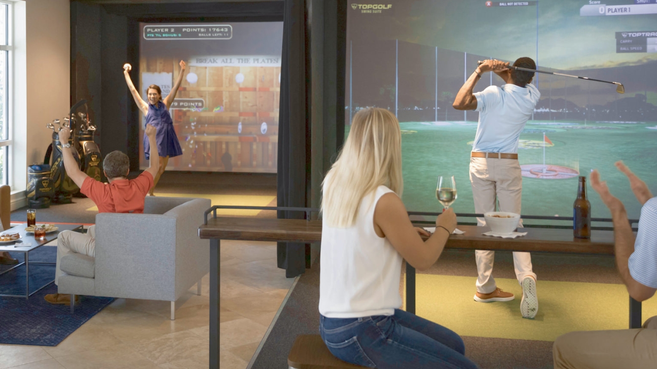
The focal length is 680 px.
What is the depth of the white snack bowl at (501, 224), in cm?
237.1
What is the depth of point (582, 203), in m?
2.350
